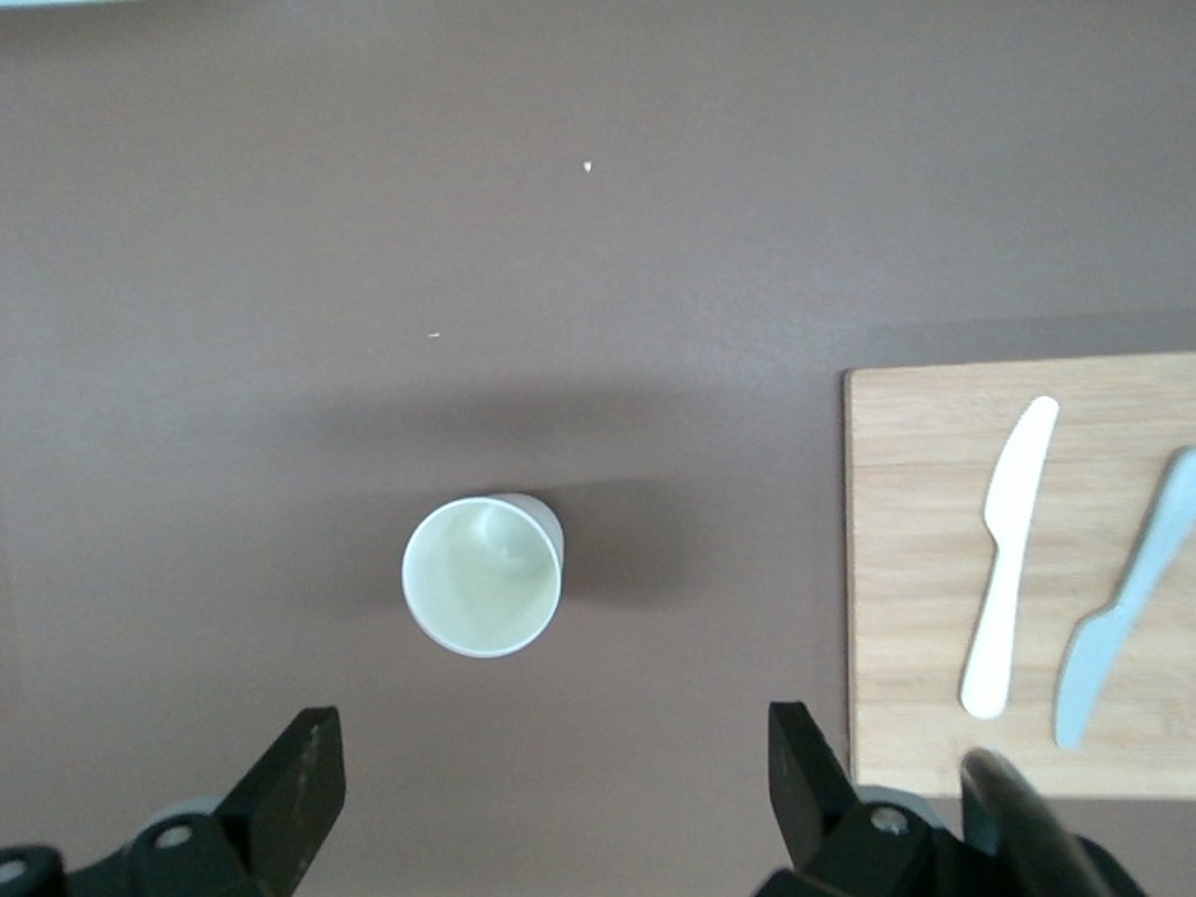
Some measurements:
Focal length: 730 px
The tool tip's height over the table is 249 mm.
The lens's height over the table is 405 mm.
